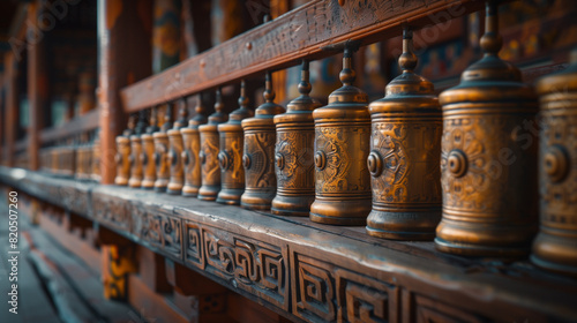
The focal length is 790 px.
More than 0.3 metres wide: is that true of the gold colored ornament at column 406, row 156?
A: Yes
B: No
B
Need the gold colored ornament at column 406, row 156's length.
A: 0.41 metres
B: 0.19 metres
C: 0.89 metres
A
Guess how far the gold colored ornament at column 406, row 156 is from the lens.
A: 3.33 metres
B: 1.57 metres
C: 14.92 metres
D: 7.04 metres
B
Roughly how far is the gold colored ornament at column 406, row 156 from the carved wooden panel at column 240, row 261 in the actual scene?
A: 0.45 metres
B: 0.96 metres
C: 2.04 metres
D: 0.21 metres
A
